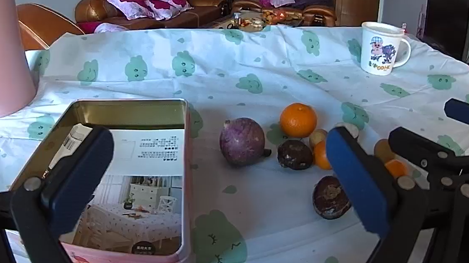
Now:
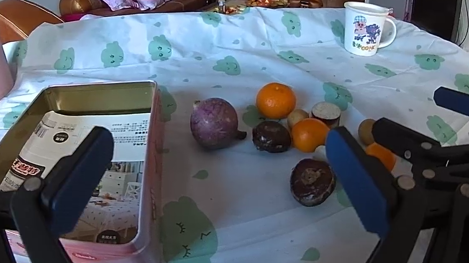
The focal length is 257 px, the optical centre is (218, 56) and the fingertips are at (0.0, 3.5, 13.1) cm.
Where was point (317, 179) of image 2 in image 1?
[338, 195]
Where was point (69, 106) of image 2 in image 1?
[97, 120]
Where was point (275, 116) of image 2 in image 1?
[297, 134]
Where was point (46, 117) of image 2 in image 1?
[74, 130]
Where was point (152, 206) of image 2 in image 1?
[190, 221]
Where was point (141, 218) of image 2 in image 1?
[184, 232]
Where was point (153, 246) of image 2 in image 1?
[190, 257]
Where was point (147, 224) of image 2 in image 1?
[189, 238]
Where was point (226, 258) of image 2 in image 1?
out of view
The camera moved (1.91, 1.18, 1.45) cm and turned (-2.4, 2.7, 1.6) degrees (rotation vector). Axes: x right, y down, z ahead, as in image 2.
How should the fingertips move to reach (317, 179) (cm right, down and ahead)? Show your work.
In image 1: (338, 195)
Lens distortion: too large to triangulate
Estimated depth: about 16.8 cm
Right of the camera: about 7.5 cm
Down from the camera: about 9.4 cm
From the fingertips = (right, down, depth) - fingertips = (7.5, 9.4, 16.8) - (0.0, 3.5, 13.1) = (7.5, 5.9, 3.7) cm
If I closed now, would that point be between the fingertips? no
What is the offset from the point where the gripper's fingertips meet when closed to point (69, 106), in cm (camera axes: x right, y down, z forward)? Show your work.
In image 1: (97, 120)
Lens distortion: too large to triangulate
Estimated depth: about 28.0 cm
Right of the camera: about -18.9 cm
Down from the camera: about 6.4 cm
From the fingertips = (right, down, depth) - fingertips = (-18.9, 6.4, 28.0) - (0.0, 3.5, 13.1) = (-18.9, 2.9, 14.9) cm
If I closed now, would that point be between the fingertips? no
